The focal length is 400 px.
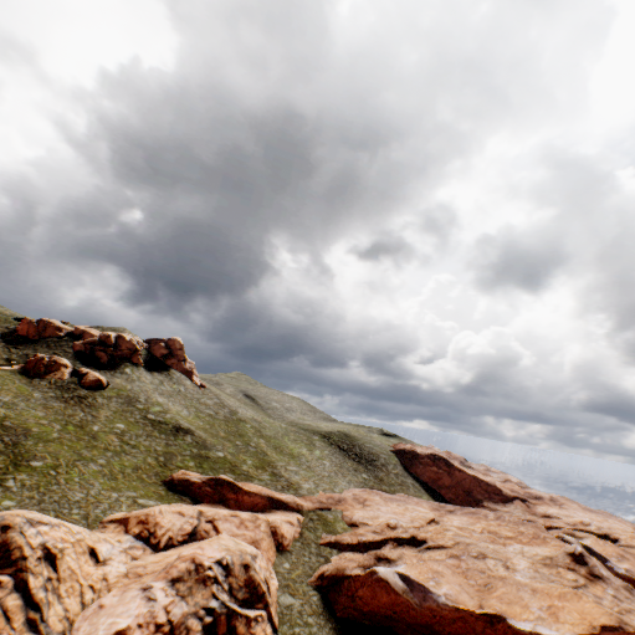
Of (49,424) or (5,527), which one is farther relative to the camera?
(49,424)

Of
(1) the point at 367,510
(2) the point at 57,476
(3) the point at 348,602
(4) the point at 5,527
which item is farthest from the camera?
(1) the point at 367,510

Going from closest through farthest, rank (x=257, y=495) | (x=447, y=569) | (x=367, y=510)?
(x=447, y=569)
(x=257, y=495)
(x=367, y=510)

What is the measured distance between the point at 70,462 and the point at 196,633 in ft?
91.6

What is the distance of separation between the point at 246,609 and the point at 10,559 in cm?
1647

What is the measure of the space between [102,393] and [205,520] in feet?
108

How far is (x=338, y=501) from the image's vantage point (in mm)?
57082

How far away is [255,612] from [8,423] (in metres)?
38.4

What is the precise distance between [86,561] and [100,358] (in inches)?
1877

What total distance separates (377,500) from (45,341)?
210ft

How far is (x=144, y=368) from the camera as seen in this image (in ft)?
249

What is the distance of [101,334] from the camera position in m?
74.9

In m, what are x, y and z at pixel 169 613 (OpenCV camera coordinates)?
(-10.04, 20.32, 26.23)

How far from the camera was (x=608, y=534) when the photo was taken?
62893 millimetres

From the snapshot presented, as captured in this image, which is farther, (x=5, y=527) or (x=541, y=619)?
(x=541, y=619)

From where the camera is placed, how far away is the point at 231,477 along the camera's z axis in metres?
54.8

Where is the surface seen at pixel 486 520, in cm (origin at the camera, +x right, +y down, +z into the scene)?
(2705, 3262, 5980)

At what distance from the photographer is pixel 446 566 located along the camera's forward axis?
3982 centimetres

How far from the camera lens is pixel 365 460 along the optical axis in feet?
249

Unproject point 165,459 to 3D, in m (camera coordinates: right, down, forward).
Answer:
(-20.50, 19.63, 53.97)

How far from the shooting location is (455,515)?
6149cm

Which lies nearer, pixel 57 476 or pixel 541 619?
pixel 541 619

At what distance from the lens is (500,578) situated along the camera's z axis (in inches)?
1557
